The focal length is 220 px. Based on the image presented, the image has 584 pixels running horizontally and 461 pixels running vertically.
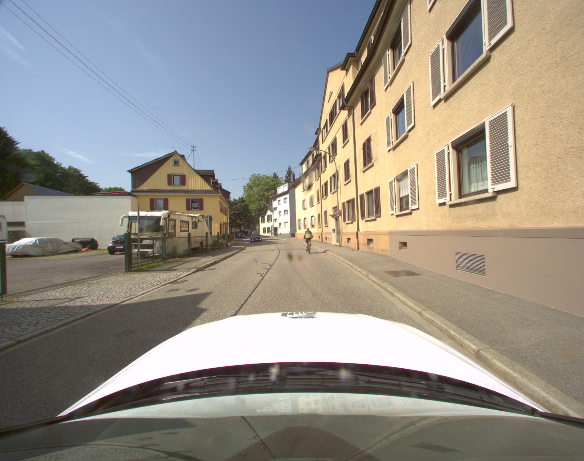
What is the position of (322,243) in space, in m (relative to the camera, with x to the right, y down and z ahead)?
(2.68, 1.46, 22.07)

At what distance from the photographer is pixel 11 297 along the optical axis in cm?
577

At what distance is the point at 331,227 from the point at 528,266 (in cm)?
1696

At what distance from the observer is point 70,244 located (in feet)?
58.1

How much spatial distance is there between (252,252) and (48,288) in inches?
466

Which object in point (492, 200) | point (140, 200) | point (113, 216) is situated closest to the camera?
point (492, 200)

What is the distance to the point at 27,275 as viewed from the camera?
28.4 ft

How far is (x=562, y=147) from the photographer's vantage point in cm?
328

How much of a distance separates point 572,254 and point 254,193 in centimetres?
7621

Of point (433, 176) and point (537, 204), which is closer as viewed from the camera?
point (537, 204)

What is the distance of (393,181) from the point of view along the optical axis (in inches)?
369

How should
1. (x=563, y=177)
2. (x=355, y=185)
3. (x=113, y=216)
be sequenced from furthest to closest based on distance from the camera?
(x=113, y=216)
(x=355, y=185)
(x=563, y=177)

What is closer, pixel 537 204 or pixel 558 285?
pixel 558 285

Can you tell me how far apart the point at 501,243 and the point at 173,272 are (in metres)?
10.7

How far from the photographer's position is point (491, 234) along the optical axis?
14.9ft

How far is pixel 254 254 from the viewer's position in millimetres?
15540

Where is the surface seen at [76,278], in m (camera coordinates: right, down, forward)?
(-8.20, 1.83, 8.18)

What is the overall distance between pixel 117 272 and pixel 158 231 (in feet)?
24.4

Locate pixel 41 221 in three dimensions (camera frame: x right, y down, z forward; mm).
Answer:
(-23515, -665, 20164)

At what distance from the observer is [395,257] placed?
9.48 meters

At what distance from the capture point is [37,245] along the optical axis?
15.5 m

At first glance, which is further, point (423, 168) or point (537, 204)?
point (423, 168)

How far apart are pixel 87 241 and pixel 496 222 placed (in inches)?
1068
